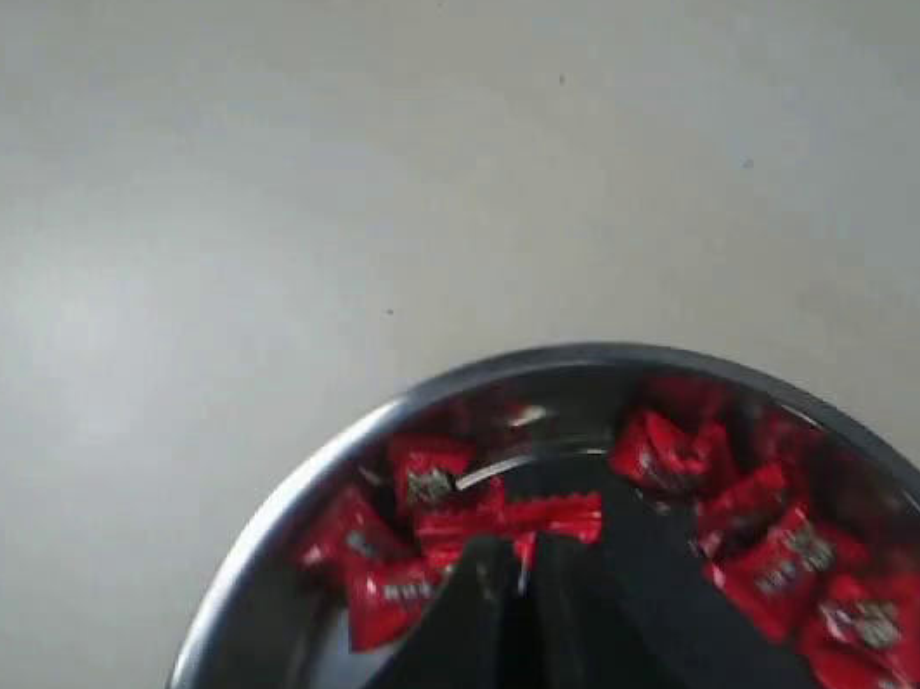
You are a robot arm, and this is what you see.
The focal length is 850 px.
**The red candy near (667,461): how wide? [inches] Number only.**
0.8

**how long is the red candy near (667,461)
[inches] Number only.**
1.4

